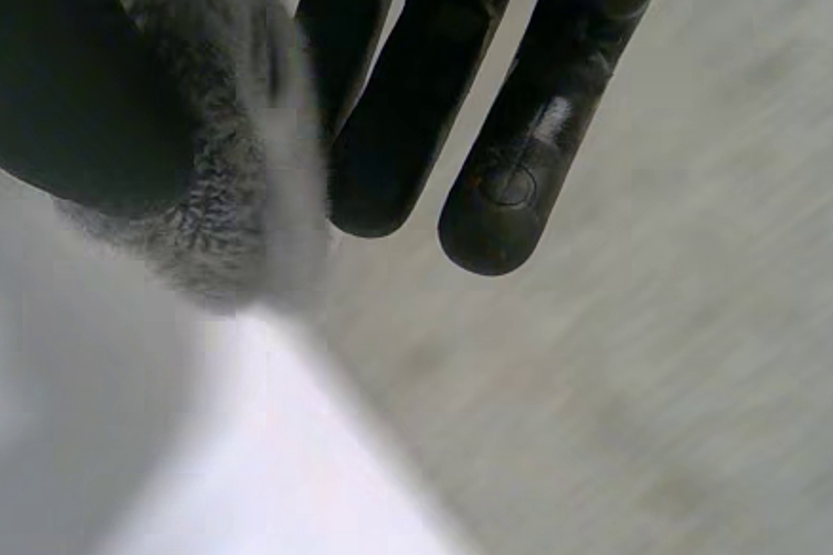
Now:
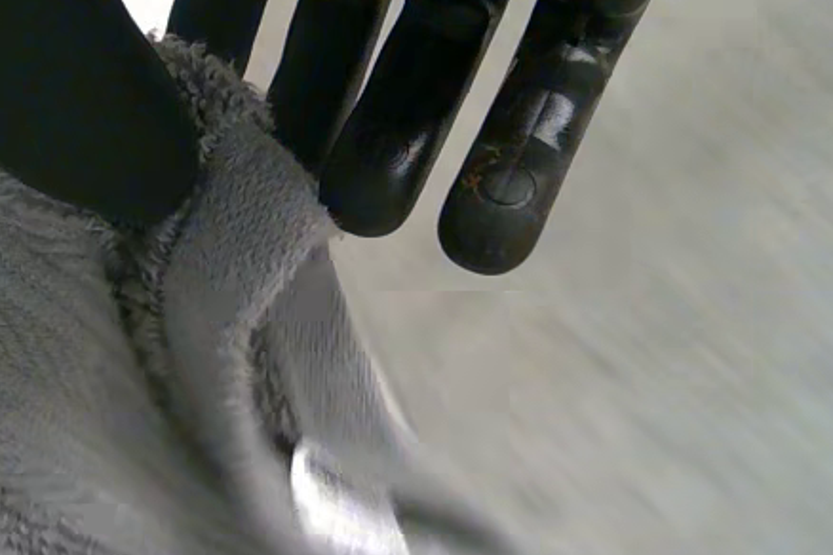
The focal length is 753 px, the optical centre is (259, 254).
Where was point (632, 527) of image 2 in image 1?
[506, 355]
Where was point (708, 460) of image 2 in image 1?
[559, 275]
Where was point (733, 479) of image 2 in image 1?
[583, 287]
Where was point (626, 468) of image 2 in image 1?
[490, 302]
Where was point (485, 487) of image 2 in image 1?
[370, 354]
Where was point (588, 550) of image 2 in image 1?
[472, 387]
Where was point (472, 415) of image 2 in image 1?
[344, 289]
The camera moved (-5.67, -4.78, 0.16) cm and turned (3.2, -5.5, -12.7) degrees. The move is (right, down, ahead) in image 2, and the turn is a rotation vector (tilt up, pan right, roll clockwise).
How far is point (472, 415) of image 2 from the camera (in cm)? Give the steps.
In image 1: (344, 289)
Lens distortion: small
With the camera's turn undone = (344, 289) rotated by (-3.2, 5.5, 12.7) degrees = (404, 358)
Disparity in x = 404 - 472 = -68 px
Pixels from centre = 404 - 259 = 145 px
Depth = (focal length * move right - pixels from centre * move ahead) / disparity = (753 * (-5.67) - 145 * 0.16) / (-68) = (-4269.51 - 23.2) / (-68) = -4292.71 / (-68) = 63.1 cm
